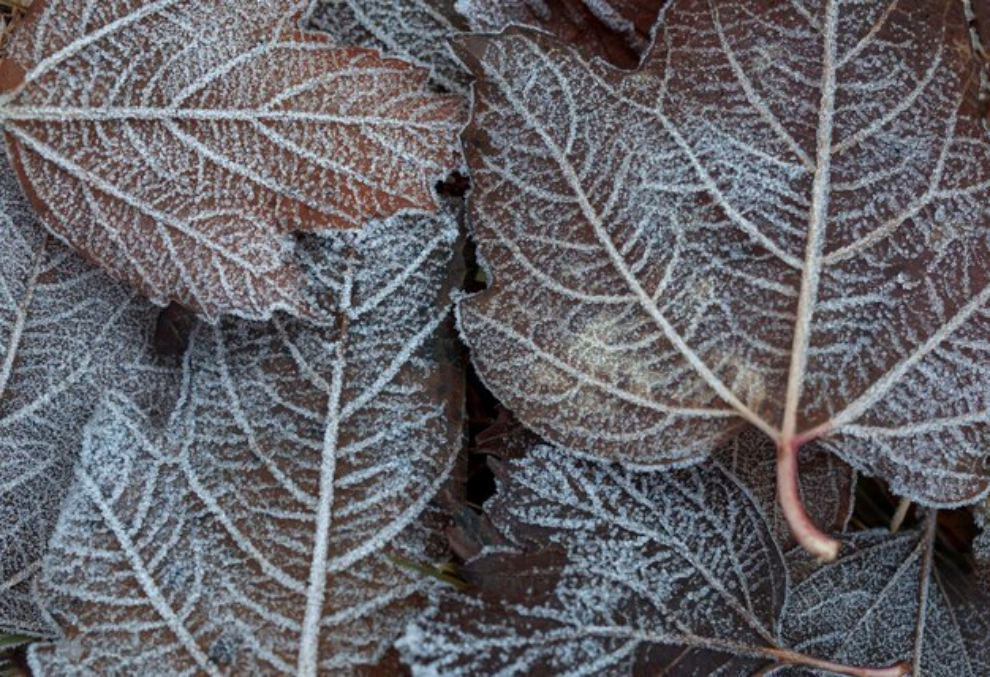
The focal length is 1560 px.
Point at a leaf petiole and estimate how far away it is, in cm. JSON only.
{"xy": [797, 505], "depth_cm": 18.6}
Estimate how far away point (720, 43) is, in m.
0.194
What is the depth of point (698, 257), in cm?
19.4
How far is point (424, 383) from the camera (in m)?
0.201
